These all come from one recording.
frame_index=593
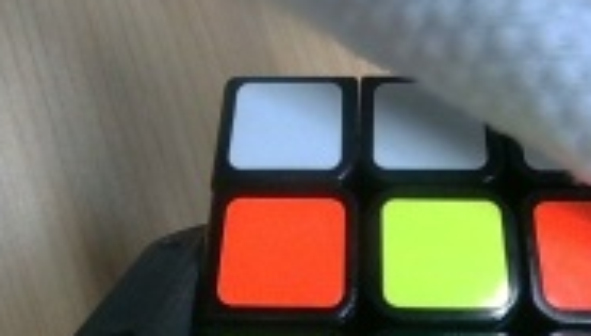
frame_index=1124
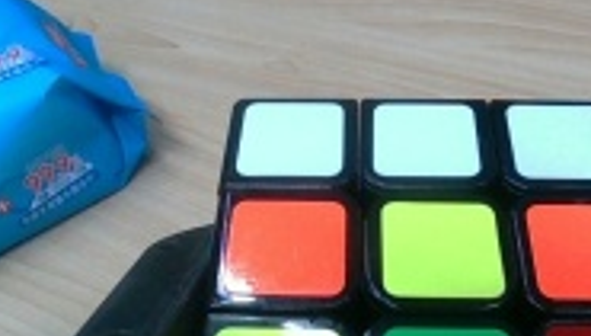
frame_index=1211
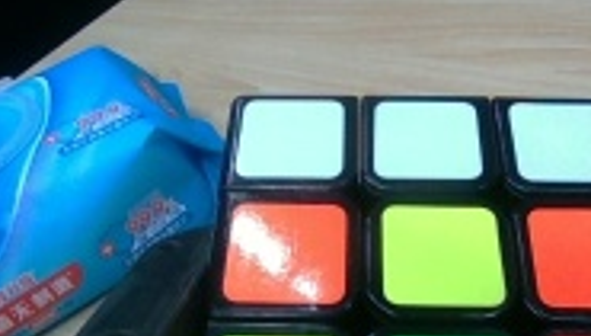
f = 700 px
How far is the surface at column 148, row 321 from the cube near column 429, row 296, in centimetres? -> Roughly 3.5 cm in a straight line.
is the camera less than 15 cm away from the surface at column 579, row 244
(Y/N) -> Y
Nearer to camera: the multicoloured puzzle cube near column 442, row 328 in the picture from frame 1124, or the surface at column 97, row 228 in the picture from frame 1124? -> The closer one is the multicoloured puzzle cube near column 442, row 328 in the picture from frame 1124.
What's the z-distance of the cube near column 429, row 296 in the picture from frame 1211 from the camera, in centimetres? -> 8.7 cm from the camera.
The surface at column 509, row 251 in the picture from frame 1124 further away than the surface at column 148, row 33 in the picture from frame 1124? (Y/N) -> N
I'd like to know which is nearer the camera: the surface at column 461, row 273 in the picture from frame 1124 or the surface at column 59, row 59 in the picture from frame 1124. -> The surface at column 461, row 273 in the picture from frame 1124, by the look of it.
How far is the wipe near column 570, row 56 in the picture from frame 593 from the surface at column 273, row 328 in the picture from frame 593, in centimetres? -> roughly 5.3 cm
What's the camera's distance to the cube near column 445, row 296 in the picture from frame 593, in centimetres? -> Roughly 8.3 cm.
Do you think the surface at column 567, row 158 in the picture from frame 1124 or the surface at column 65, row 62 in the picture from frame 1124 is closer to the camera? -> The surface at column 567, row 158 in the picture from frame 1124 is closer to the camera.
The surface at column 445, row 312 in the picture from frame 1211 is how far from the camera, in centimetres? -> That's 8.6 cm.
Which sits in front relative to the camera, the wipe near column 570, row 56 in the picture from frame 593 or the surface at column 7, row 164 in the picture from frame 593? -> The wipe near column 570, row 56 in the picture from frame 593 is closer to the camera.
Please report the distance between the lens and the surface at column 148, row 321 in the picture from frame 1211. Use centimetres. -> Roughly 7.5 cm.
